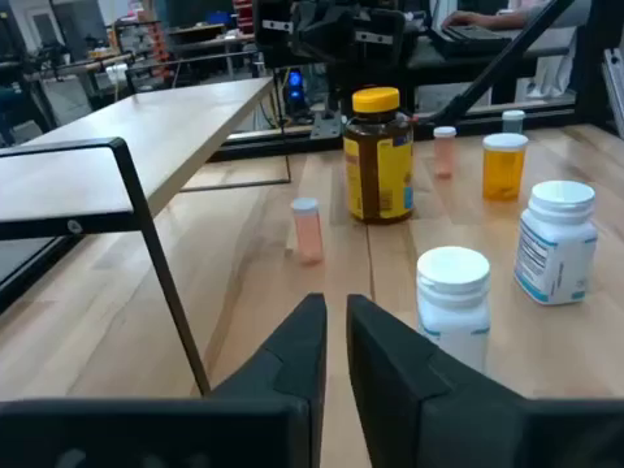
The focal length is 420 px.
Q1. How far does the TCP still need to travel forward to reach the level of the white bottle seen at column 558, row 233?
A: 18.8 cm B: 10.8 cm
A1. A

Q2. Should the hand be moved left or right to match up with the white bottle seen at column 558, row 233?
A: right B: left
A2. A

